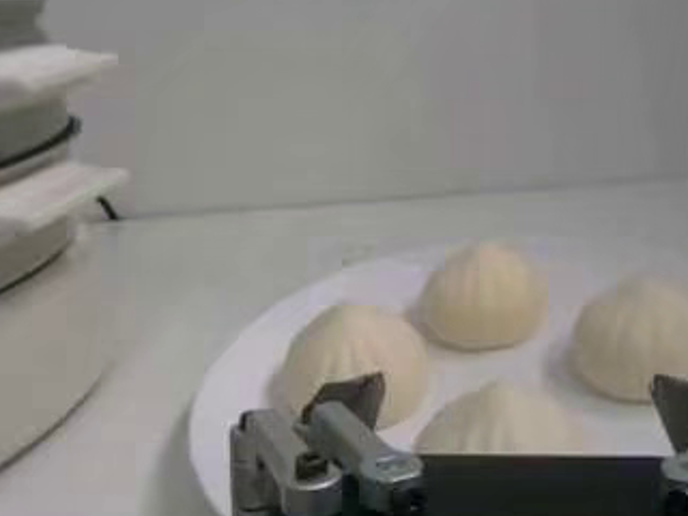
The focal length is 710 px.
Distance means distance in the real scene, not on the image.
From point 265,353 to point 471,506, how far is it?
285mm

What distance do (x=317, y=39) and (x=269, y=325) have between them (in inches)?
12.93

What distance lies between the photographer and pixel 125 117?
0.72 meters

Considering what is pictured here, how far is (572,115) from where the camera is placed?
0.65 m

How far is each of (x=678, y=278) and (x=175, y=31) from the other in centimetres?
50.3

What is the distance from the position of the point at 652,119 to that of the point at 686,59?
2.55 inches

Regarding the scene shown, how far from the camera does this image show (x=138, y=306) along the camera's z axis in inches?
22.43

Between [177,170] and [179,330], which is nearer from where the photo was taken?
[179,330]

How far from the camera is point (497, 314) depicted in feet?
1.32

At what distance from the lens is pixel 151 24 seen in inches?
27.07

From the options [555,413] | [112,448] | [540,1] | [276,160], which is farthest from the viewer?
[276,160]

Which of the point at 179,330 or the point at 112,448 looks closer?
the point at 112,448

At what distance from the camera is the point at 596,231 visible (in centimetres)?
57.2

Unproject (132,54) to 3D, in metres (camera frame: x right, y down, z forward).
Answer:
(-0.192, -0.190, 0.699)

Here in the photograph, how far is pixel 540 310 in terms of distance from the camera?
1.384 ft

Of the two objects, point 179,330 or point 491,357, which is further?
point 179,330

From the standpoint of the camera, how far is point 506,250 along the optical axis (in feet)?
1.38

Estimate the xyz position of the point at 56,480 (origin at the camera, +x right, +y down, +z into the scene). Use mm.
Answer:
(-139, 110, 390)

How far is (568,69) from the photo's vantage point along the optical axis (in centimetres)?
63.3

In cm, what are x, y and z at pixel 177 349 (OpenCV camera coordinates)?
(-10.6, 5.9, 49.9)

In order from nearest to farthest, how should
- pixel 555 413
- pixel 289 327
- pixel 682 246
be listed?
pixel 555 413, pixel 289 327, pixel 682 246

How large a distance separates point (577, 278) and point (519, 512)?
0.35 meters

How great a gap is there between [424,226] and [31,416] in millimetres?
348
